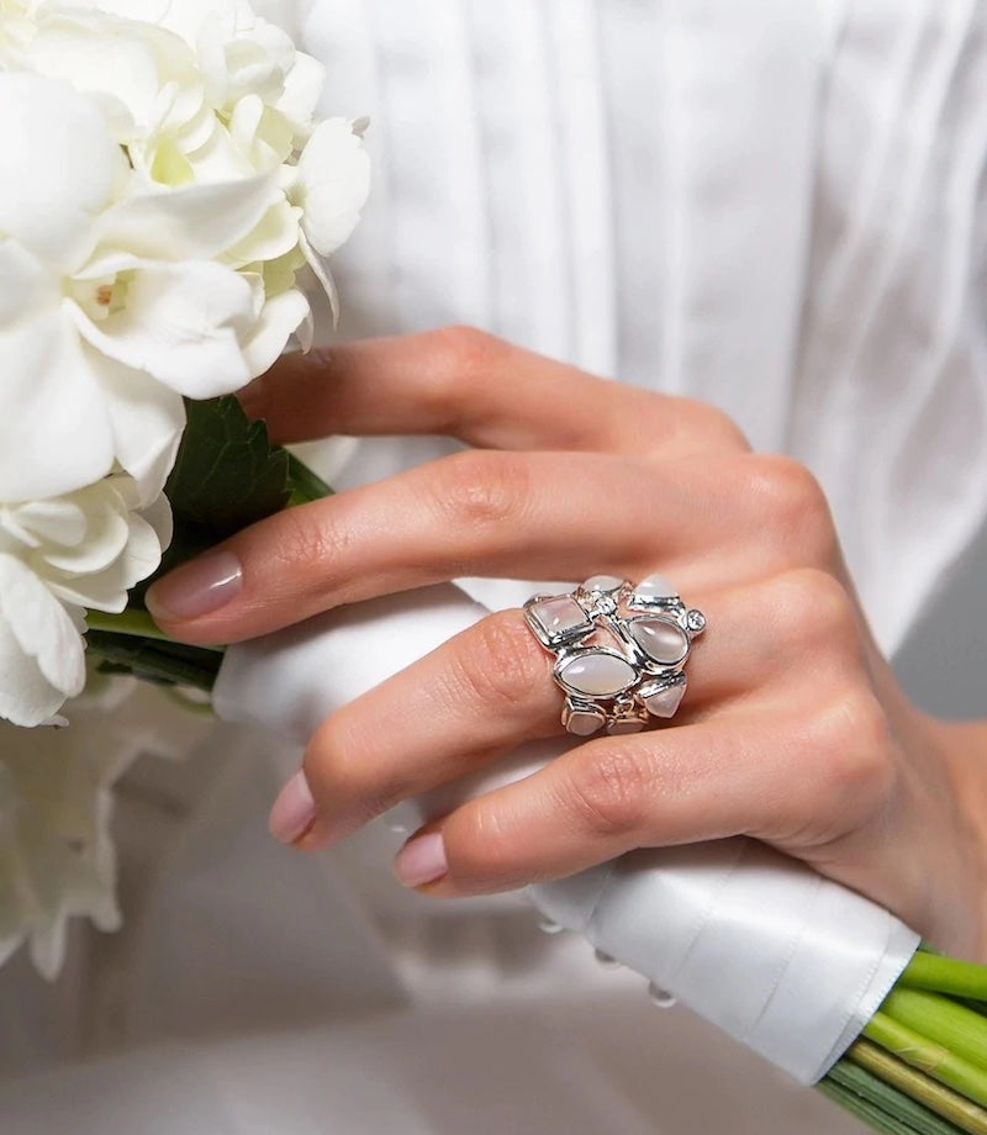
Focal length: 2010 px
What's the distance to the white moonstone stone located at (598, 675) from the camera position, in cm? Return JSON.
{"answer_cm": 28.9}
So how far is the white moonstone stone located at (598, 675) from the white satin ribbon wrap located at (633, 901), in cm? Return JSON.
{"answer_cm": 3.7}
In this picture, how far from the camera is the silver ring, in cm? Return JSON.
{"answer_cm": 29.0}
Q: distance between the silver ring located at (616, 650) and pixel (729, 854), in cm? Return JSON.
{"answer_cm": 3.9}
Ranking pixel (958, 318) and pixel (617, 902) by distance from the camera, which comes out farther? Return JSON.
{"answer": "pixel (958, 318)"}
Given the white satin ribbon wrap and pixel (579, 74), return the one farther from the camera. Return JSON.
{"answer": "pixel (579, 74)"}
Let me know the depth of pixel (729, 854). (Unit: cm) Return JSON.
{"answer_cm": 30.5}
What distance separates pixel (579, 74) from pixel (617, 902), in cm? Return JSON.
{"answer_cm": 15.3}
